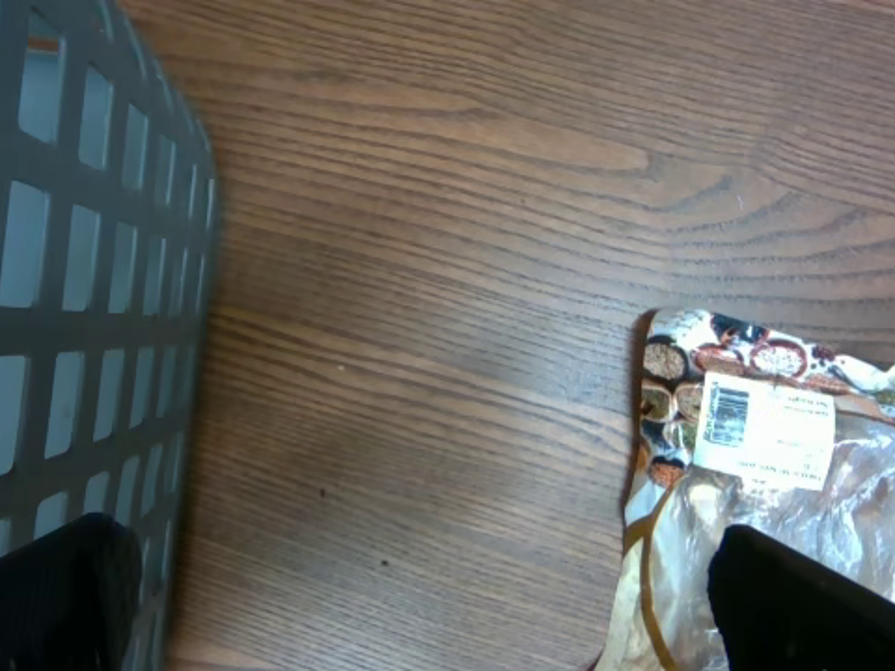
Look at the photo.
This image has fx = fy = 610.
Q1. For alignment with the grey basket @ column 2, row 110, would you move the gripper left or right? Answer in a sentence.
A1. Measured against the claw, the grey basket @ column 2, row 110 lies left.

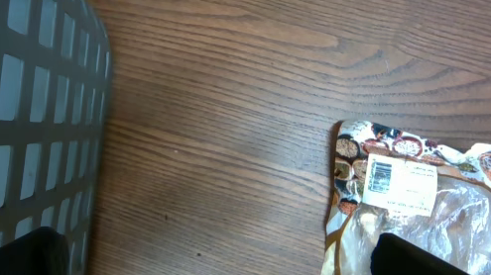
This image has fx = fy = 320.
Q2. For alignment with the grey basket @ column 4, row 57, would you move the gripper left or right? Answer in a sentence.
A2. Measured against the claw, the grey basket @ column 4, row 57 lies left.

